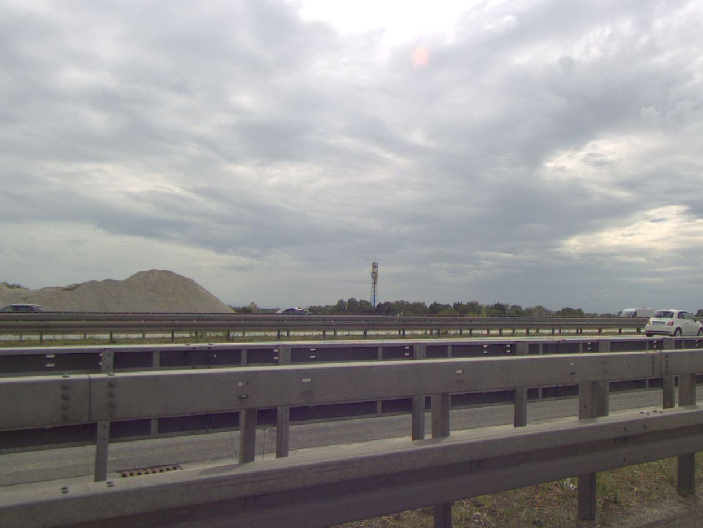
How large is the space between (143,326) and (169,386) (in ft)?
34.1

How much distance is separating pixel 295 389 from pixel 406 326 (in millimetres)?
18838

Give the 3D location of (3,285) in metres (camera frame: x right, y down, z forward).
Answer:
(-47.16, 2.85, 75.86)

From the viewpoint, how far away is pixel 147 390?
28.5 ft

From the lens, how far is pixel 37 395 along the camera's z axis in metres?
8.10

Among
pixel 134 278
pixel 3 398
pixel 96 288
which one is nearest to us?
pixel 3 398

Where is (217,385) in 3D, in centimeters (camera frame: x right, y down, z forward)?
(-228, 199, 939)

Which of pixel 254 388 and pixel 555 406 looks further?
pixel 254 388

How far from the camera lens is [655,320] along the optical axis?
90.2ft

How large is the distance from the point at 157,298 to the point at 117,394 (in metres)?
73.5

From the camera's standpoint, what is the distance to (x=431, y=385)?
10.3 feet

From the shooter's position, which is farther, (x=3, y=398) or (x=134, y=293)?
(x=134, y=293)

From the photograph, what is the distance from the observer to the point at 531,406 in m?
8.15

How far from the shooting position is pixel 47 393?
26.9 ft

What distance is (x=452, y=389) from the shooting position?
130 inches

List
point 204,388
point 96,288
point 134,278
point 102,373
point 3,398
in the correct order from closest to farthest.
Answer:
point 102,373 < point 3,398 < point 204,388 < point 96,288 < point 134,278

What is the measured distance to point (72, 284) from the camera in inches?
3001

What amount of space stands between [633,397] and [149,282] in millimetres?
78830

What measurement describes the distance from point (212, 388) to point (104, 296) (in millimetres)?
72227

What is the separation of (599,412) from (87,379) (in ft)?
17.3

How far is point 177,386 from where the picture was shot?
9063mm

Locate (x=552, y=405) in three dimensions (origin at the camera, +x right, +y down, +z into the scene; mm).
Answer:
(3034, 2038, 8247)

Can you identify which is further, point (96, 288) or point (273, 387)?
point (96, 288)
